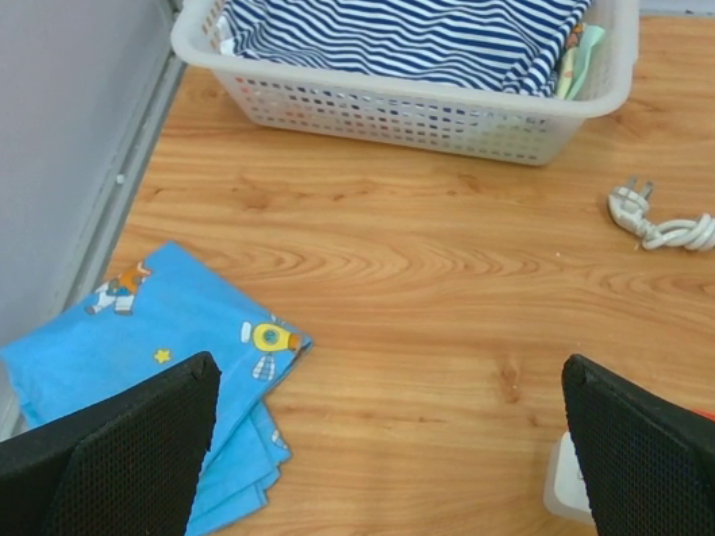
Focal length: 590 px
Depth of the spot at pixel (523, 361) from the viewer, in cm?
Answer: Maybe 41.4 centimeters.
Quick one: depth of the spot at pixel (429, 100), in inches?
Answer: That's 17.2 inches.
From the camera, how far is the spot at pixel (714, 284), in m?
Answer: Roughly 0.434 meters from the viewpoint.
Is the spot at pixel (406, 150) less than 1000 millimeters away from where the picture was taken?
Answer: yes
